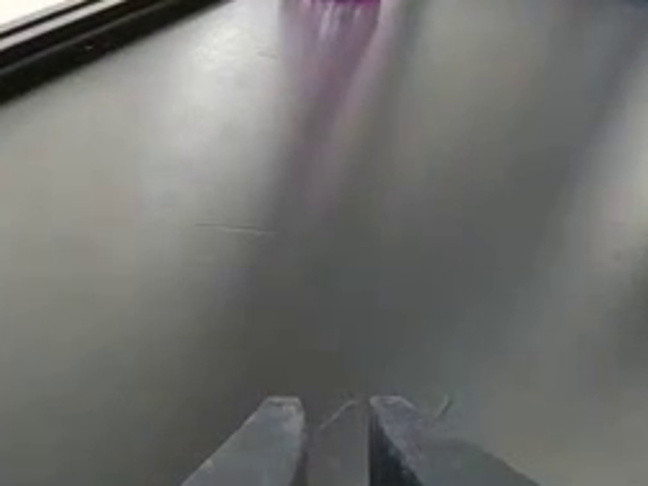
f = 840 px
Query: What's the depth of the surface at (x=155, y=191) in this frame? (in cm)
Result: That's 33.3cm.
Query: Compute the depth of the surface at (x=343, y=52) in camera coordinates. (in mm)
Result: Close to 480mm.
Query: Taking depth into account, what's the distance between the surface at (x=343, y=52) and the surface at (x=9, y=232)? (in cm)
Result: They're about 24.6cm apart.
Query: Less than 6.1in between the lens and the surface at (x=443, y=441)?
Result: Yes
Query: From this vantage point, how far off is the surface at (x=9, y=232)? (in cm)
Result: About 29.5cm.
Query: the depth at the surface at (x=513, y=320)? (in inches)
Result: I'd say 12.1in.
